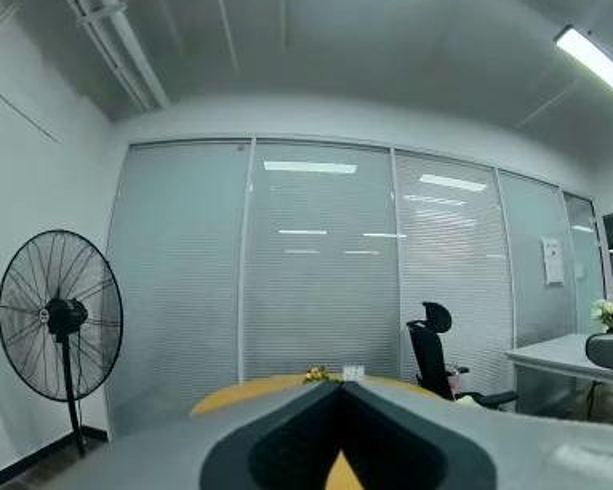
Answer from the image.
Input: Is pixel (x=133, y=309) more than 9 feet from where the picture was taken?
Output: no
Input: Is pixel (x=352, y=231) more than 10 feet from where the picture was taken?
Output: no
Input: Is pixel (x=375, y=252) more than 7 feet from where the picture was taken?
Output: no
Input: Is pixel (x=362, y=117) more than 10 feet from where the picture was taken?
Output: no
